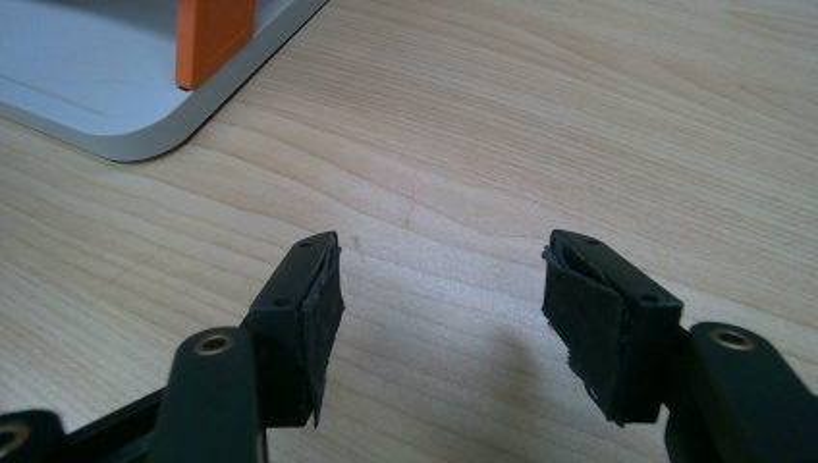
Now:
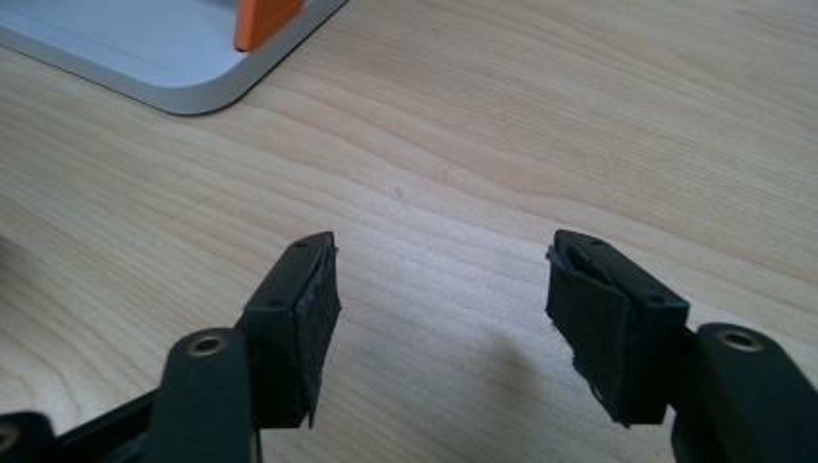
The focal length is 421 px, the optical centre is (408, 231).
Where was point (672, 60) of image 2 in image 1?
[656, 71]
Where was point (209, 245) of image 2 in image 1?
[148, 313]
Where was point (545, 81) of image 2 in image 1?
[517, 103]
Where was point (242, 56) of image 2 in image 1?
[186, 95]
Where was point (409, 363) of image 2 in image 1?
[363, 445]
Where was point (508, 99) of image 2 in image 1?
[477, 125]
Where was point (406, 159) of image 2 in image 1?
[365, 201]
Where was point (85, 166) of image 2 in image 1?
[18, 226]
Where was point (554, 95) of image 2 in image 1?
[528, 118]
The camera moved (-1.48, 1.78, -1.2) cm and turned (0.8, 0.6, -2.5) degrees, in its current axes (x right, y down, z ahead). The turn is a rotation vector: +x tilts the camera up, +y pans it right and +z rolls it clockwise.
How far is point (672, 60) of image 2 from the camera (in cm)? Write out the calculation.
Same point in image 1: (656, 71)
Lens distortion: small
Corrected for the turn = (656, 71) rotated by (-0.8, -0.6, 2.5) degrees = (655, 89)
Shift in y = 89 - 60 = 29 px
Pixels from centre = 89 - 231 = -142 px
Depth = (focal length * move down - pixels from centre * move ahead) / shift = (421 * 1.78 - (-142) * (-1.2)) / 29 = (749.38 - 170.4) / 29 = 578.98 / 29 = 20.0 cm
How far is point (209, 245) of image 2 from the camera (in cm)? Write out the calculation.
Same point in image 1: (148, 313)
Lens distortion: small
Corrected for the turn = (148, 313) rotated by (-0.8, -0.6, 2.5) degrees = (138, 308)
Shift in x = 138 - 209 = -71 px
Pixels from centre = 138 - 408 = -270 px
Depth = (focal length * move right - pixels from centre * move ahead) / shift = (421 * (-1.48) - (-270) * (-1.2)) / (-71) = (-623.08 - 324) / (-71) = -947.08 / (-71) = 13.3 cm
